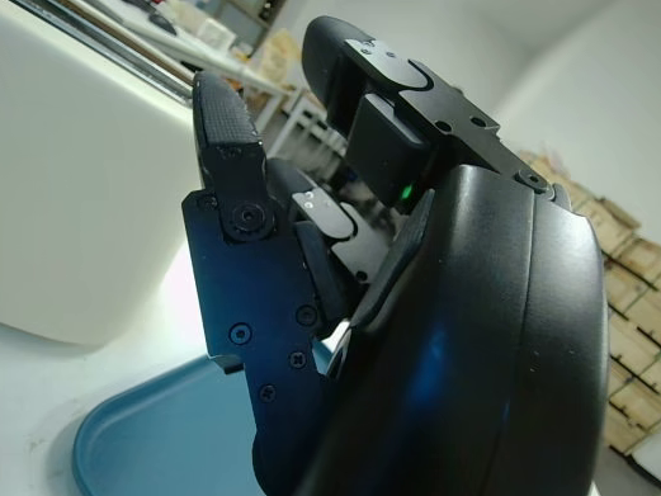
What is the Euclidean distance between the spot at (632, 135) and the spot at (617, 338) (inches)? 62.6
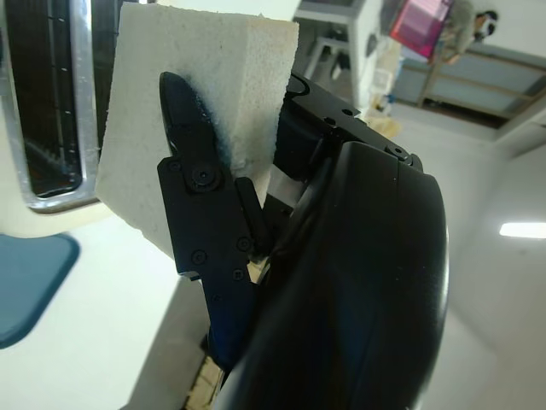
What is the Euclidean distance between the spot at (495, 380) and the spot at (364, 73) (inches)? 135.7
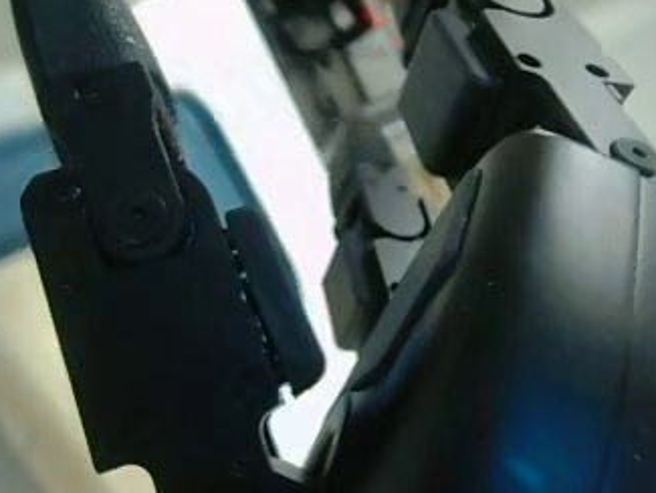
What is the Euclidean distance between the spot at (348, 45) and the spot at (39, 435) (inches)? 166.6
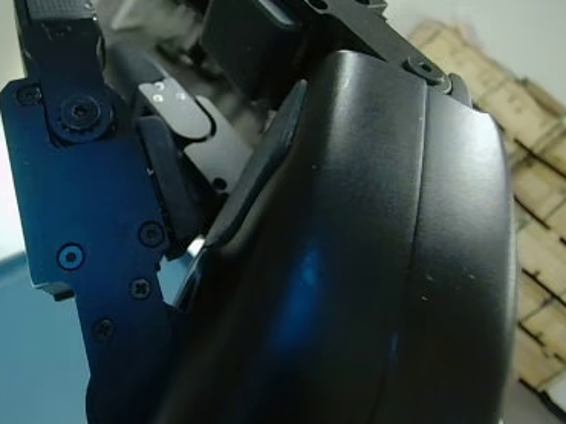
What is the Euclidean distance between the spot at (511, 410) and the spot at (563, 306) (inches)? 29.5
